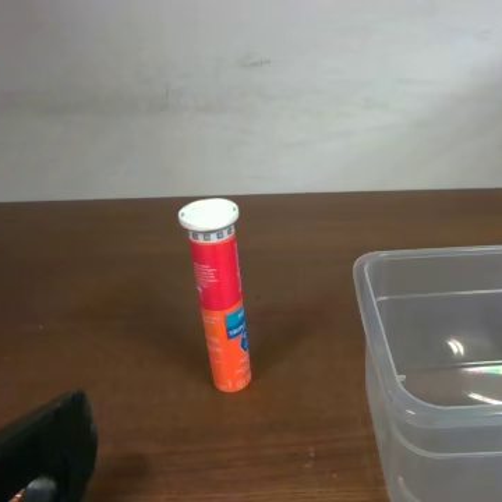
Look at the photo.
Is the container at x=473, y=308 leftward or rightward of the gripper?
In the photo, the container at x=473, y=308 is found to the right of the gripper.
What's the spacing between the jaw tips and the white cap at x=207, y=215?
Measured from the fingertips, the white cap at x=207, y=215 is 18.8 cm away.
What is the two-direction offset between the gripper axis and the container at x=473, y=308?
To line the gripper up with the container at x=473, y=308 in its own frame, it should move 10.9 cm right and 10.2 cm down.
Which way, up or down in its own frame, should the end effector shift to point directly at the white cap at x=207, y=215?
For pointing at the white cap at x=207, y=215, the required vertical shift in gripper coordinates is down.
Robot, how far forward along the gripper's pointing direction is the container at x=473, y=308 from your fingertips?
The container at x=473, y=308 lies ahead of the gripper tips, along the gripper axis, by 19.6 cm.
